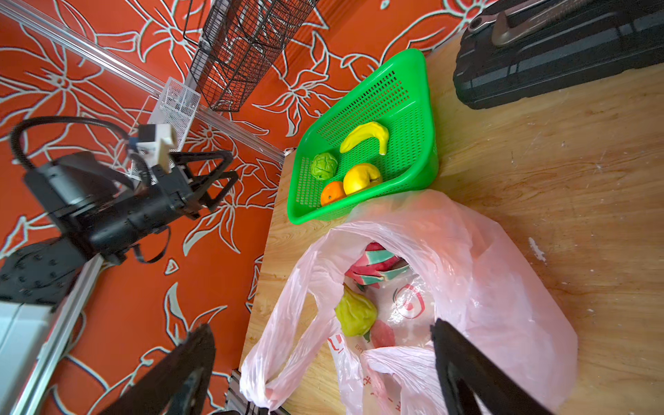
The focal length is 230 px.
**What forward advance puts the fingertips level with the yellow fruit @ (x=363, y=177)?**
34.4 cm

**How much lateral travel brings the tool tip in line with the yellow fruit @ (x=363, y=177)?**
Right by 7.7 cm

